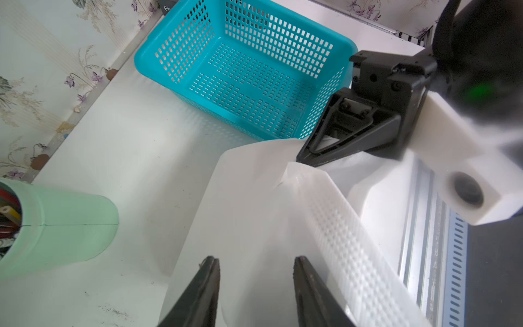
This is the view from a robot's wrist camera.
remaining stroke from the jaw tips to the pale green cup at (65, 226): 11.0 centimeters.
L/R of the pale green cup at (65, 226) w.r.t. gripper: Left.
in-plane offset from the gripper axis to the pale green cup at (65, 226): Left by 24.3 centimeters, down by 8.6 centimeters.
